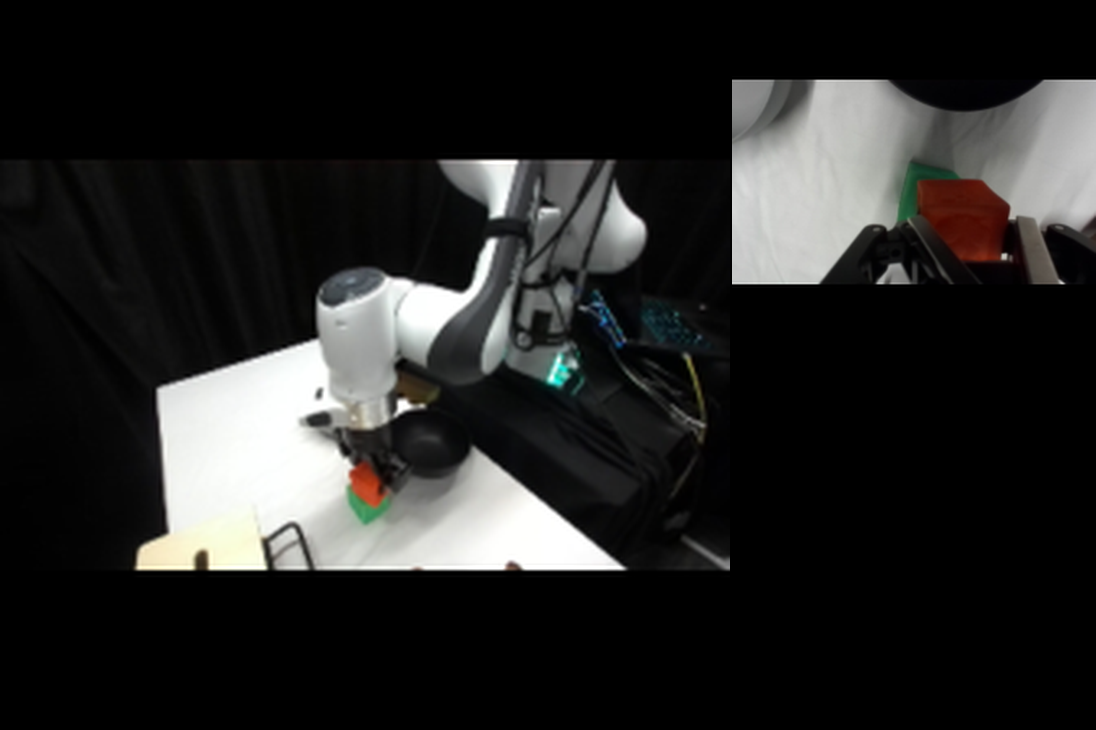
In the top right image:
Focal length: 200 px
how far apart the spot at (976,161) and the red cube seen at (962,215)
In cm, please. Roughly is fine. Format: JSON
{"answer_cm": 12}
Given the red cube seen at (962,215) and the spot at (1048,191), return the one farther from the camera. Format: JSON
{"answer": "spot at (1048,191)"}
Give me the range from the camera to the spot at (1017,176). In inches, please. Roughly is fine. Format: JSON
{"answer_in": 9}
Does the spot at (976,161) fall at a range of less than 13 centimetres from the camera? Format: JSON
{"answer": false}
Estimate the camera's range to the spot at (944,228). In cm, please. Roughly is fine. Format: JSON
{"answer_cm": 12}
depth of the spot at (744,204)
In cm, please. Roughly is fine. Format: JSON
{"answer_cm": 23}
